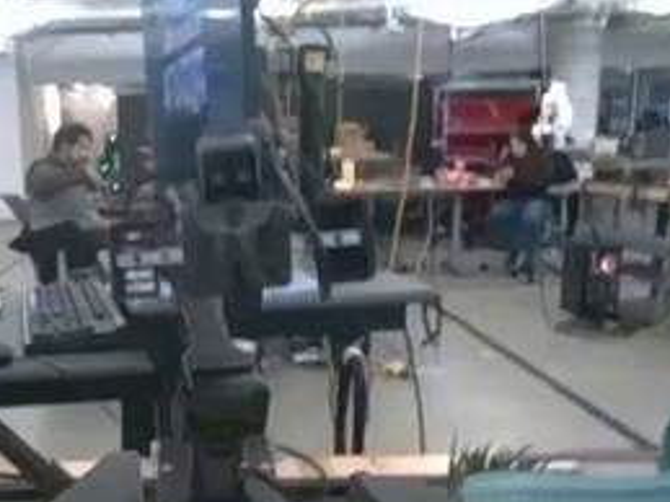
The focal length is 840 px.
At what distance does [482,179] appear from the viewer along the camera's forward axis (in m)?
6.01

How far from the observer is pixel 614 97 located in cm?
608.4

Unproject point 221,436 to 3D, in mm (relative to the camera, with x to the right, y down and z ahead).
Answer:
(-110, 178, 797)

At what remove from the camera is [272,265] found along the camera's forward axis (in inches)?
23.19

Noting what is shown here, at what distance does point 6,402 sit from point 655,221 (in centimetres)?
535.2

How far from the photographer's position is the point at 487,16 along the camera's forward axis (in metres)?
5.86

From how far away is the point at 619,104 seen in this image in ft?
19.95

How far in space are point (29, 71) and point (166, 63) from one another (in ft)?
13.23

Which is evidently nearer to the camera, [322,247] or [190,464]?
[322,247]

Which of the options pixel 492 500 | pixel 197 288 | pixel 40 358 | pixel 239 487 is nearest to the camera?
pixel 492 500

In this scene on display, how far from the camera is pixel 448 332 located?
531.9cm

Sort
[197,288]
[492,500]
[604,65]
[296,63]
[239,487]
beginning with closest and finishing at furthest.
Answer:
[492,500]
[197,288]
[239,487]
[296,63]
[604,65]

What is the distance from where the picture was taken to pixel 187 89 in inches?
52.96

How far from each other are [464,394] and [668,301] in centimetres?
200.1

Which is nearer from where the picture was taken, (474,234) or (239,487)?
(239,487)

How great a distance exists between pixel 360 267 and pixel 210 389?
0.24 m

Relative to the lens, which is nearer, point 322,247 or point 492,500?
point 492,500

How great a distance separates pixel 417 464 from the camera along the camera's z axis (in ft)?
3.16

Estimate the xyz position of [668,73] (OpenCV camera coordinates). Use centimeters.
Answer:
(208.4, -111.4, 608.0)

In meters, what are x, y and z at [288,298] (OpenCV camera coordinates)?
(-0.070, 0.069, 1.216)

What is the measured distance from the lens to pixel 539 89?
237.03 inches

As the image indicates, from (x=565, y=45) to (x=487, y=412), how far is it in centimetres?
301.3

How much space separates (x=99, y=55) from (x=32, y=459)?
4740 mm
